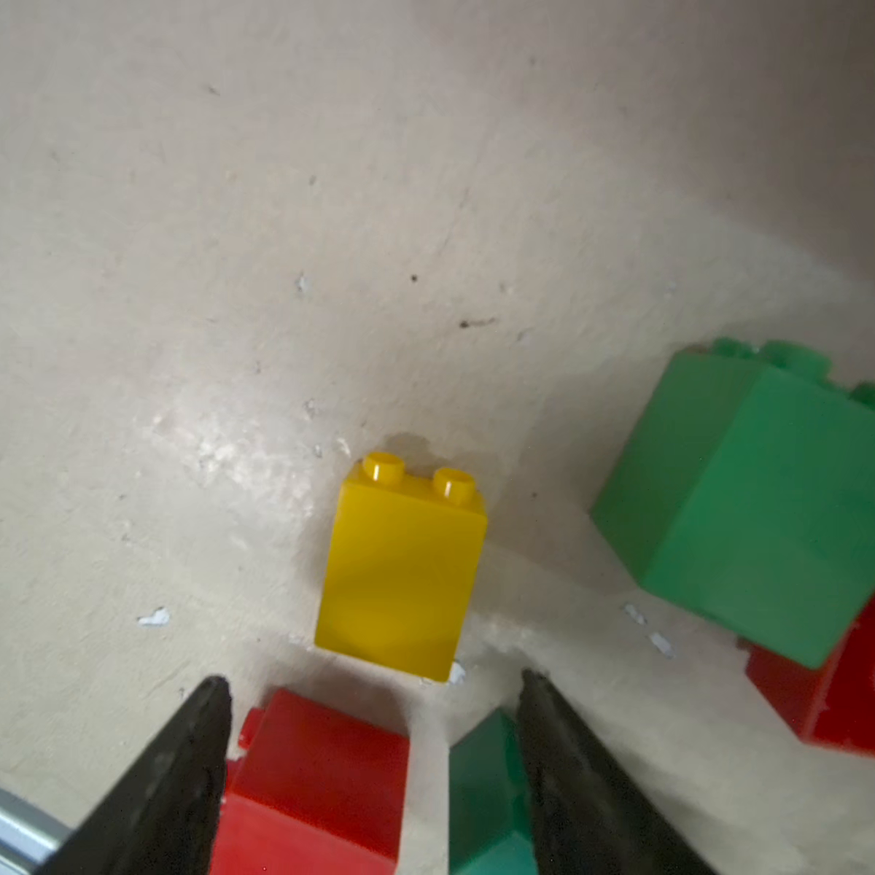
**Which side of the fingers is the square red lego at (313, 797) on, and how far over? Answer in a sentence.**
To be in line with the square red lego at (313, 797), the fingertips should slide 1.3 cm to the left.

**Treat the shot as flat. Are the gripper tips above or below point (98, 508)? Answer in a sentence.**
In the shot, the gripper tips are below point (98, 508).

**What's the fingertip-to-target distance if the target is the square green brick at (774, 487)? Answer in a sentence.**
The square green brick at (774, 487) sits 7.9 cm from the gripper's fingertips.

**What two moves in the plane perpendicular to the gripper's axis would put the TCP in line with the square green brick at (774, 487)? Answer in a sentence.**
In gripper coordinates, pointing the fingers straight at the square green brick at (774, 487) calls for a shift of 6.6 cm to the right and 4.4 cm up.

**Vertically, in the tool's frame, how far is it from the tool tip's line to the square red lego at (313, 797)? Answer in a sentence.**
Measured in the wrist cam image, the square red lego at (313, 797)'s vertical distance from the end effector's aim line is 3.3 cm down.

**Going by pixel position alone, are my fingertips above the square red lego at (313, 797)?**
Yes.

